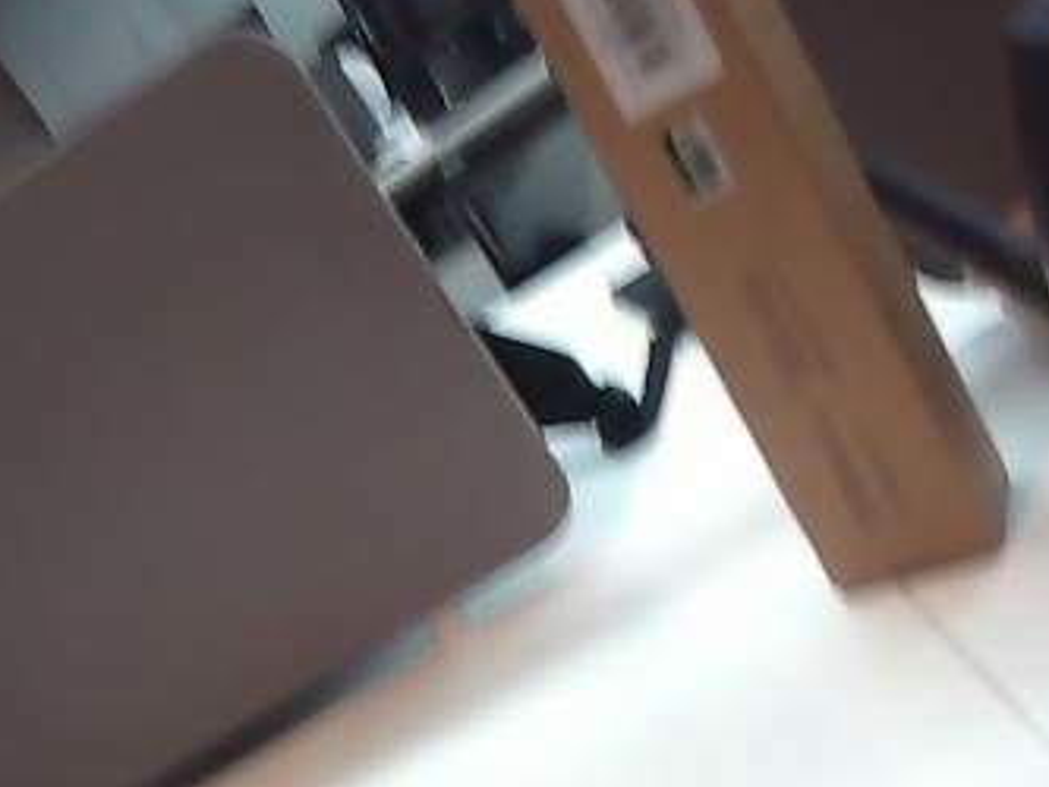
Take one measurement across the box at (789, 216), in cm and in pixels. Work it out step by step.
Real span ≈ 8.1 cm
Endpoints: (669, 276), (864, 180)
Span in pixels = √((864 - 669)² + (276 - 180)²) = 217 px
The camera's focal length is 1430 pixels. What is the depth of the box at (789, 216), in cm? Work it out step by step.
Depth = focal length · real span / span in pixels = 1430 · 8.1 / 217 = 53.4 cm
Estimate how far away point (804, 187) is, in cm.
51.5
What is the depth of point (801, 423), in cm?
56.9
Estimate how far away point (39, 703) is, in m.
0.809
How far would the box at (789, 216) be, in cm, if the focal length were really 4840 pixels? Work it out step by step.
Depth = focal length · real span / span in pixels = 4840 · 8.1 / 217 = 180.7 cm
